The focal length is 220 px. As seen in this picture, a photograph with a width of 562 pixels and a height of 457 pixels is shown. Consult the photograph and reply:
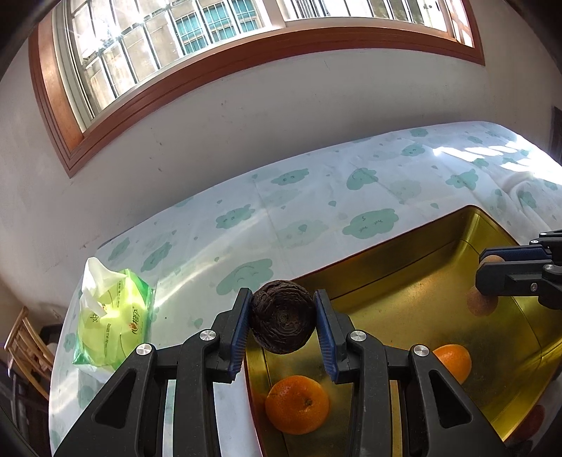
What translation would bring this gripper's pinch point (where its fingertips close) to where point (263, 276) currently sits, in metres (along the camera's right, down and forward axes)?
(-0.020, 0.006, 0.097)

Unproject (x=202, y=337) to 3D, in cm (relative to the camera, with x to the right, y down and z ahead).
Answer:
(-3.2, 4.0, 7.6)

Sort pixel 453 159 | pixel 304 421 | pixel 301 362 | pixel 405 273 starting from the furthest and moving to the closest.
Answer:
pixel 453 159, pixel 405 273, pixel 301 362, pixel 304 421

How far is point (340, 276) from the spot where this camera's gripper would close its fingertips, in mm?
58

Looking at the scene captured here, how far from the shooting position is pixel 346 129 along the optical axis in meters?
0.51

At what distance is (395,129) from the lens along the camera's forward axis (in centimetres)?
51.0

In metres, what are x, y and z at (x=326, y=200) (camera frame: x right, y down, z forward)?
(0.061, -0.052, 0.294)

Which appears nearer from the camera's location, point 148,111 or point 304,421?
point 304,421

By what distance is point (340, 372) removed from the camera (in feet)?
0.21

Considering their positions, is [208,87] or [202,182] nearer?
[208,87]

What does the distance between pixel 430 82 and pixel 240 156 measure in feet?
2.06

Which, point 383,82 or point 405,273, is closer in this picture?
point 405,273

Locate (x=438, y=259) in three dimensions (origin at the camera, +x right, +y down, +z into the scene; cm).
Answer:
(15.6, 2.1, 17.5)

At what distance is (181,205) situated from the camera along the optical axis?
417 millimetres

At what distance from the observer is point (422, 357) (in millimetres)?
60

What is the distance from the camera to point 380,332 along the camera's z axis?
0.15 m

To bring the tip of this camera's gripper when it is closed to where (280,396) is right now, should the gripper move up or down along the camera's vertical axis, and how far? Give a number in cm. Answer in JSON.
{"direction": "down", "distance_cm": 6.0}

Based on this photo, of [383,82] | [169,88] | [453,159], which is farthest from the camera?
[383,82]

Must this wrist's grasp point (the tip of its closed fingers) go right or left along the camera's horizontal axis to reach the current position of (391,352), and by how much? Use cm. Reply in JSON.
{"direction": "right", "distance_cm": 4.5}

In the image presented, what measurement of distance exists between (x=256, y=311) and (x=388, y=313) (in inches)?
4.70

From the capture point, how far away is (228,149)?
506mm

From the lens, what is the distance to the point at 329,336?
81 mm

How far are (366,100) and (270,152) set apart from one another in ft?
0.98

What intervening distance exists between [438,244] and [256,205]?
0.26 m

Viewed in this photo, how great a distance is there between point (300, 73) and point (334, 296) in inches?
19.45

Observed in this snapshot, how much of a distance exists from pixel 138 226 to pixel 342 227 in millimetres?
431

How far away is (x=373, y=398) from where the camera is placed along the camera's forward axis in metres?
0.05
